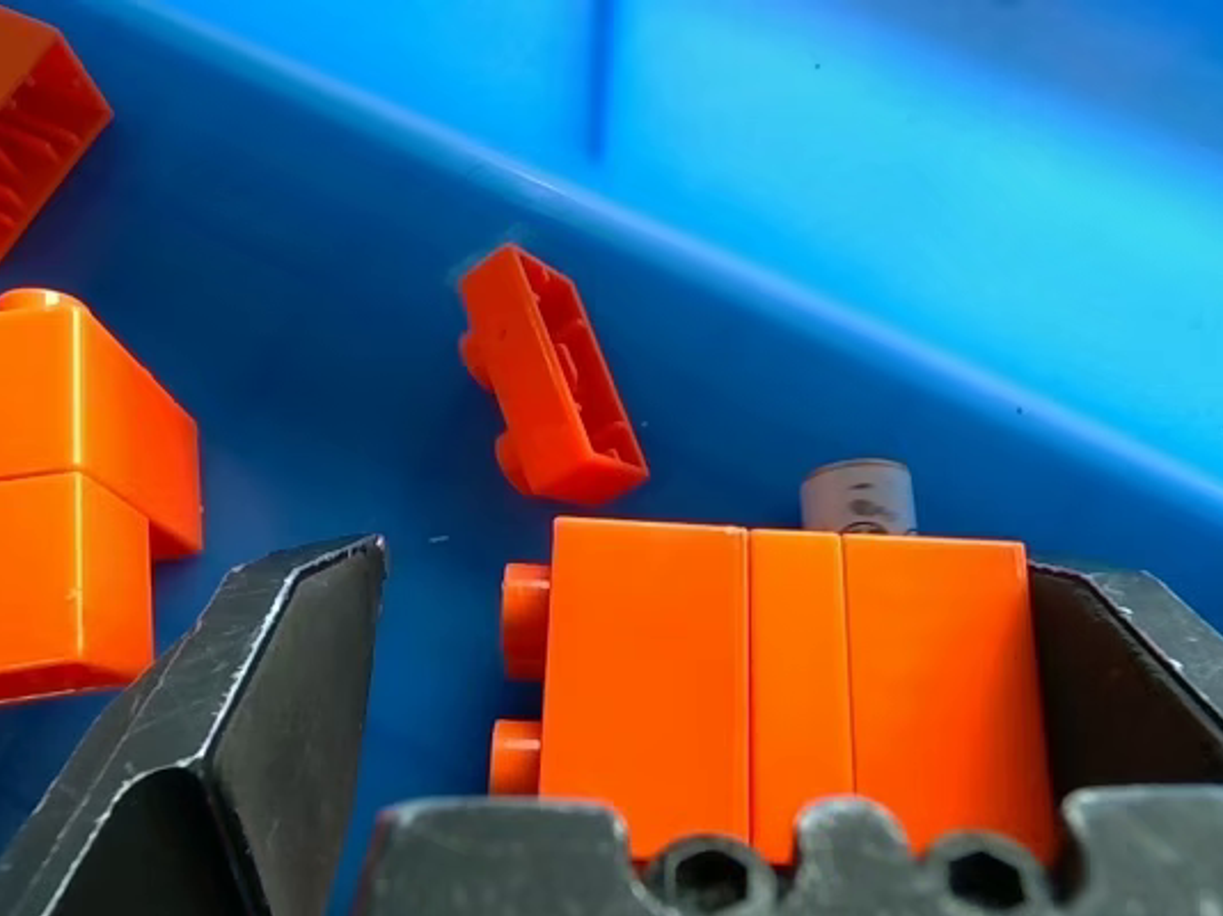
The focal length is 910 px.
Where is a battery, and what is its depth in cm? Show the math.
Position in the image: (859, 495)
Endpoints: (800, 496), (912, 496)
Apparent span = 912 - 800 = 112 px
Actual span ~ 1.3 cm
Distance from the camera = focal length * actual span / apparent span = 910 * 1.3 / 112 = 10.6 cm
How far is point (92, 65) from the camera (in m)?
0.129
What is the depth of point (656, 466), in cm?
11.7
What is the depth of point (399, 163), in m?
0.126
